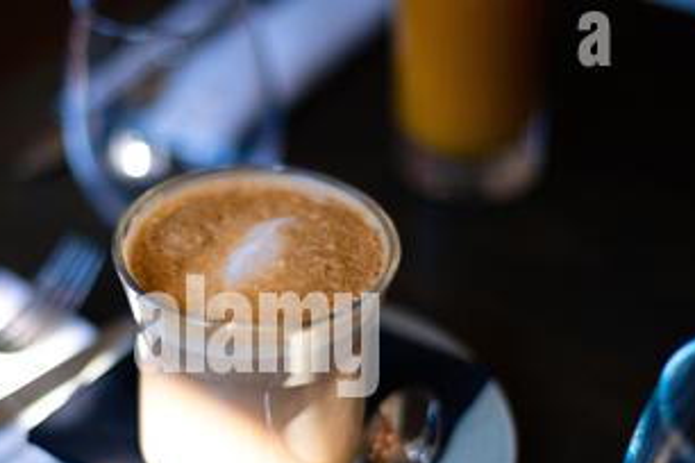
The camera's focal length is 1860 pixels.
What's the distance between the glass cup of latte at (255, 341) and the glass rim at (260, 171)? No need to be exact. 9 cm
What does the coffee foam at (255, 239) measure lengthwise? No need to be exact. 8 cm
how long the glass rim at (260, 171) is? No need to be exact. 9 cm
Estimate the camera's range to the glass cup of latte at (255, 341). No need to be exact. 53 cm
